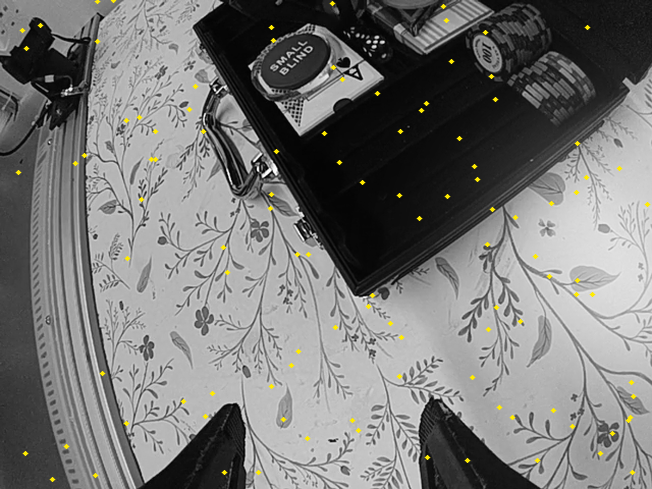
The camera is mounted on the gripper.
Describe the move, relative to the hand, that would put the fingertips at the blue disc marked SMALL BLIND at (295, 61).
2.1 centimetres left, 10.7 centimetres up and 17.3 centimetres forward
